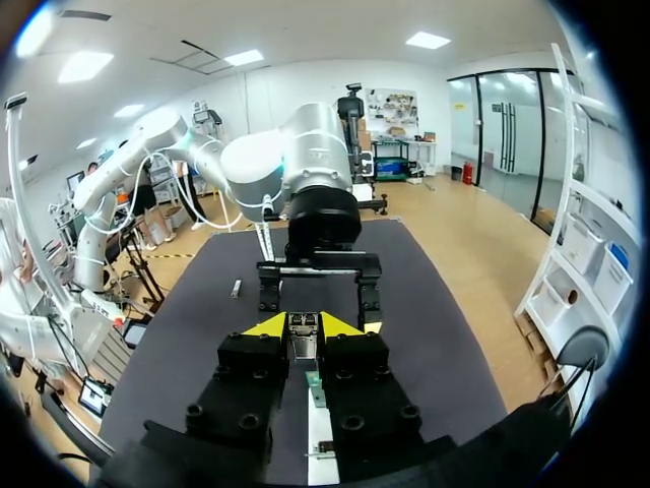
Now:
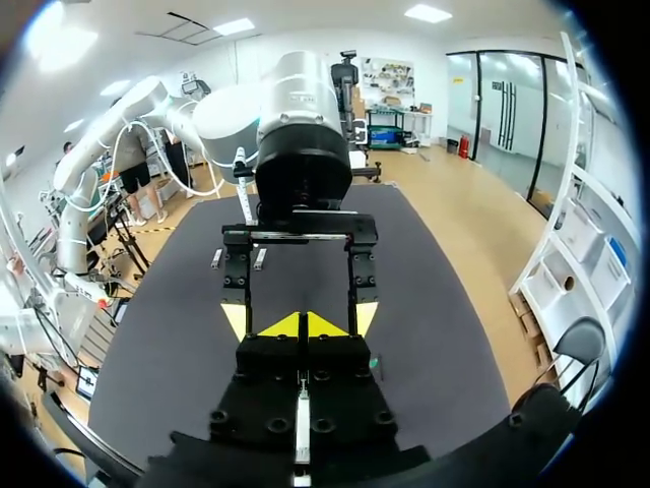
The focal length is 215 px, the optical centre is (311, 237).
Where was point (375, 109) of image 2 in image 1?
[380, 140]
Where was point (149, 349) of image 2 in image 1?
[171, 366]
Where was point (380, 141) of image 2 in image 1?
[386, 173]
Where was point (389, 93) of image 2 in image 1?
[394, 123]
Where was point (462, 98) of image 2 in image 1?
[464, 124]
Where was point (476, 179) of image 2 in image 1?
[480, 205]
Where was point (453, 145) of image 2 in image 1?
[457, 172]
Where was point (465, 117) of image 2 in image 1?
[468, 143]
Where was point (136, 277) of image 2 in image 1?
[145, 300]
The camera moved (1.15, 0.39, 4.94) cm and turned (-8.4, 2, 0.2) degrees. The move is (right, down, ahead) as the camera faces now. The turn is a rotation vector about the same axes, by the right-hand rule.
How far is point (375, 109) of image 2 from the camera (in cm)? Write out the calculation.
Match in image 1: (380, 140)
Lens distortion: too large to triangulate
Depth by eye: about 324.3 cm
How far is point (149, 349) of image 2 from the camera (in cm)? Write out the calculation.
Match in image 1: (171, 366)
Lens distortion: too large to triangulate
Depth by eye: about 25.6 cm
